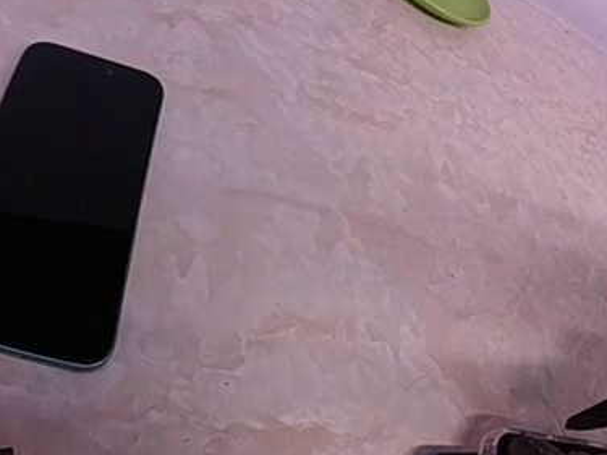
What's the depth to the spot at (34, 384)? Say it as you would aloud.
one hundred eighty-one millimetres
What's the range from the camera to the black phone seen at (47, 199)? Say it as you would aloud.
two hundred nine millimetres
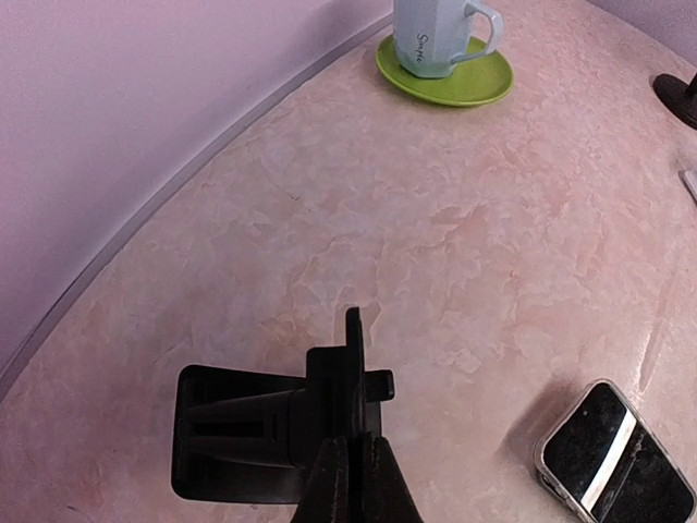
What's the depth to the black stand seen at (251, 430)? Say it as you would aloud.
one hundred twenty-five millimetres
What's the range from the camera to the spot at (630, 487)? Say it as you would aloud.
one hundred seventy-three millimetres
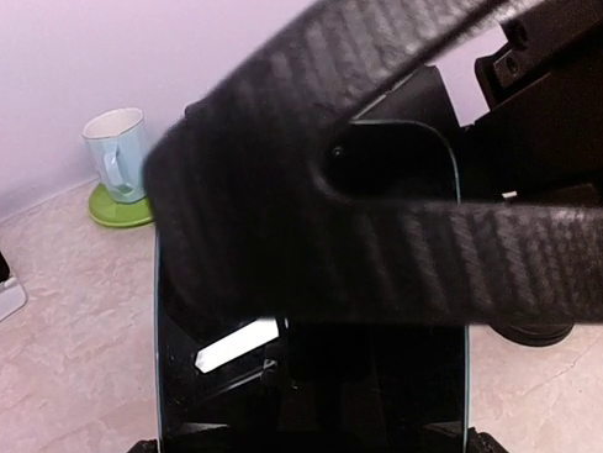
What's the depth to the spot at (31, 203)? Say it as you would aloud.
six hundred nine millimetres
What's the range from the camera to the spot at (333, 438)? Say it as you would aloud.
eighty-seven millimetres
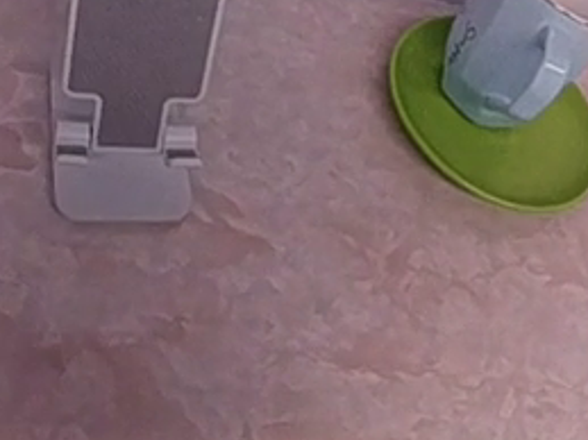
What's the depth to the spot at (130, 87)? Say it as you would aloud.
three hundred forty-three millimetres
What's the range from the camera to the spot at (493, 255)? Say it as you would aloud.
four hundred thirty-seven millimetres
